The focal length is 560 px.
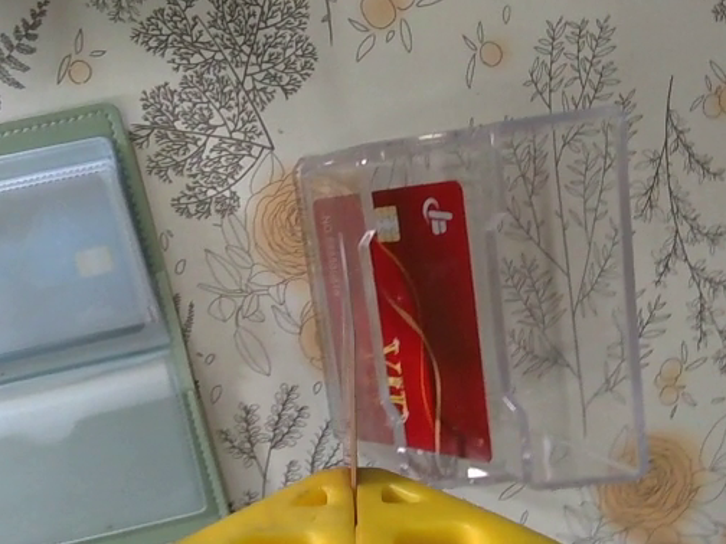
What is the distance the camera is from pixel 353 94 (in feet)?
0.643

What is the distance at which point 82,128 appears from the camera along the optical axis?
17.8 centimetres

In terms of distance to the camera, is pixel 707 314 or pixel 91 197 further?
pixel 707 314

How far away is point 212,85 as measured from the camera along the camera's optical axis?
7.47 inches

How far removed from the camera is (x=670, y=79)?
0.210 metres

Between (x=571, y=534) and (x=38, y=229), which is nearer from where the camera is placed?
(x=38, y=229)

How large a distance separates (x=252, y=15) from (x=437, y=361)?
130mm

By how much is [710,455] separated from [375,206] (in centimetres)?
17.8

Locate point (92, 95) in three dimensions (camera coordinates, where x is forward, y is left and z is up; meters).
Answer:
(0.185, 0.090, 0.059)

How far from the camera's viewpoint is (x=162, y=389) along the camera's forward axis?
19.4 cm

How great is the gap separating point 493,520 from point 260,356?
0.142m

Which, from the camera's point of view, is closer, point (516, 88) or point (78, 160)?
point (78, 160)

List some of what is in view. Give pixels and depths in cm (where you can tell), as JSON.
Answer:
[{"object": "clear tray", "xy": [487, 297]}, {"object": "pale blue card", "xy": [12, 275], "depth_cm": 17.7}, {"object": "red card", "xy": [408, 325], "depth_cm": 17.6}]

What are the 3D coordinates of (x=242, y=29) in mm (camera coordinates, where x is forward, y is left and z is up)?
(189, 41, 82)

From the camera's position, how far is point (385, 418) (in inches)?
7.41

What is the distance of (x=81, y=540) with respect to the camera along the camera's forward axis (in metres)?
0.195

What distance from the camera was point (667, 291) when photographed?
22.1cm
